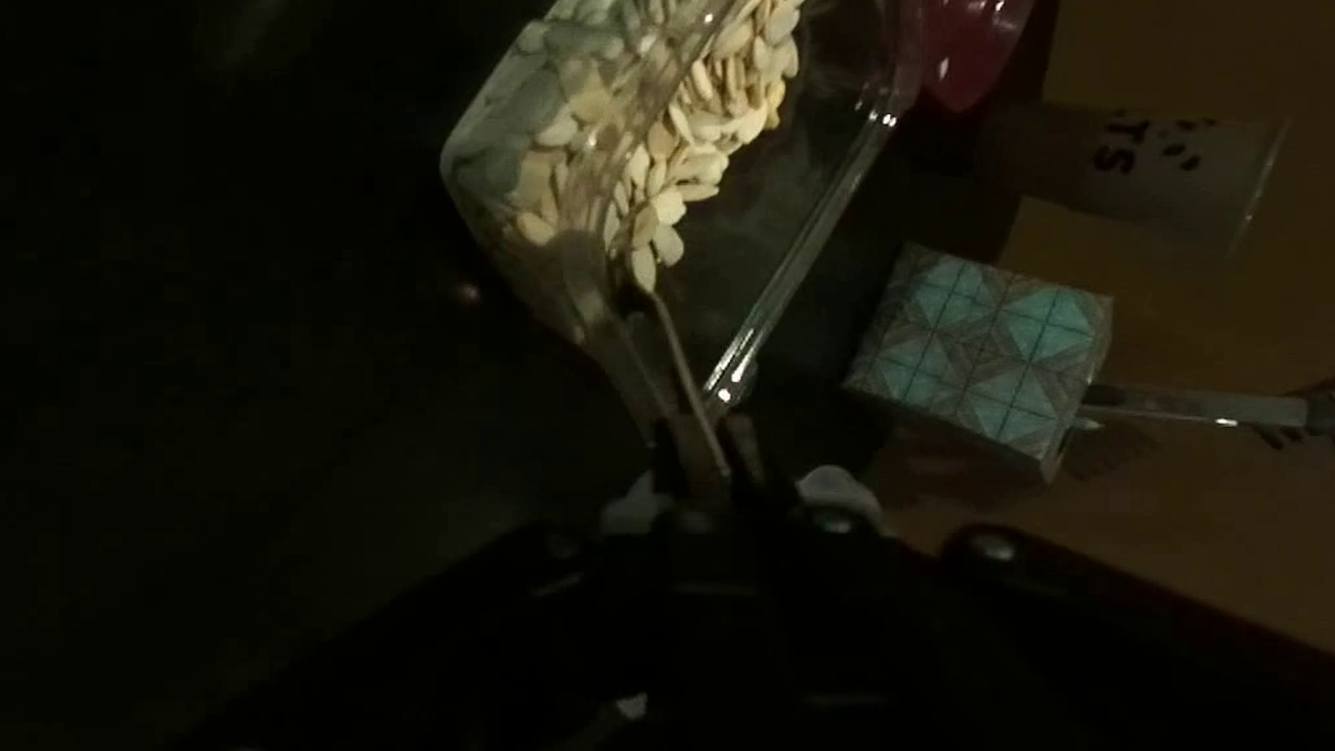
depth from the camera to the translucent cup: 611 mm
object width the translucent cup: 73 mm
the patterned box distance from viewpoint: 604 mm
